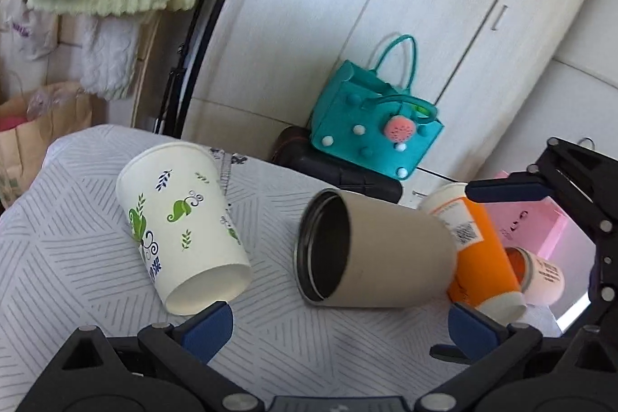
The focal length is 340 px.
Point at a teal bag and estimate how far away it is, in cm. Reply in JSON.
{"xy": [369, 123], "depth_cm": 75.6}
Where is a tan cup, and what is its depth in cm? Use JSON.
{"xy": [364, 251], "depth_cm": 18.7}
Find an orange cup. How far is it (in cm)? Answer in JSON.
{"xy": [484, 282], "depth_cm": 25.9}
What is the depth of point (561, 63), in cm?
91.3
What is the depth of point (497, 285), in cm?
25.3
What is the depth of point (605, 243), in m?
0.134
